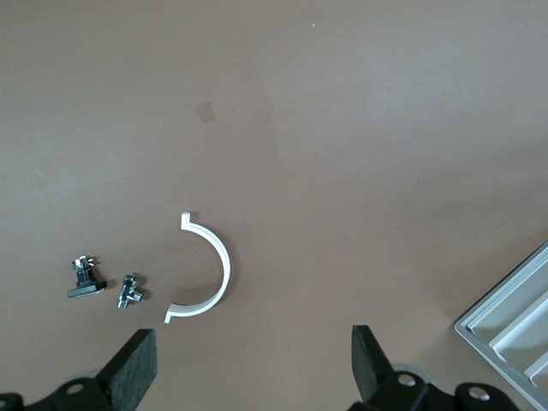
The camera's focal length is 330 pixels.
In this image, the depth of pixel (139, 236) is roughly 56.5 cm.
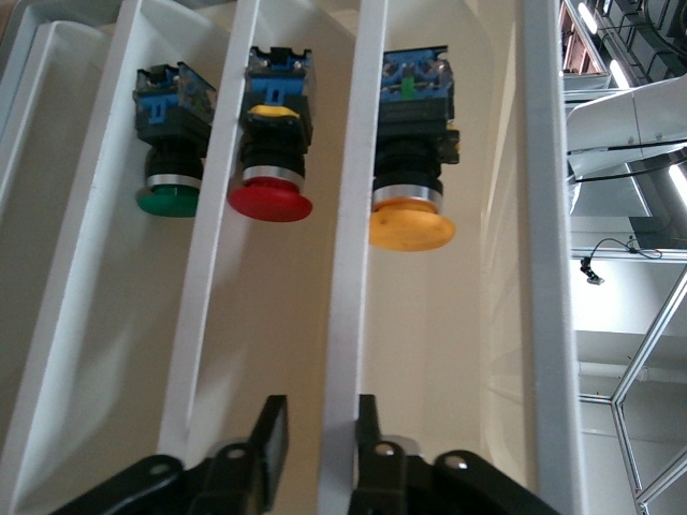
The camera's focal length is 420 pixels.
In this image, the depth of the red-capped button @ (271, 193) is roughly 18.3 cm.
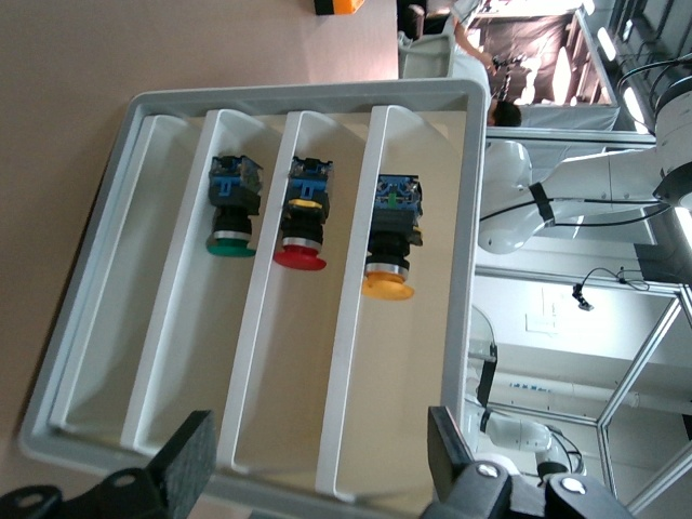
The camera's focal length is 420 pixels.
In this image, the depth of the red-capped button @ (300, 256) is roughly 28.8 cm.
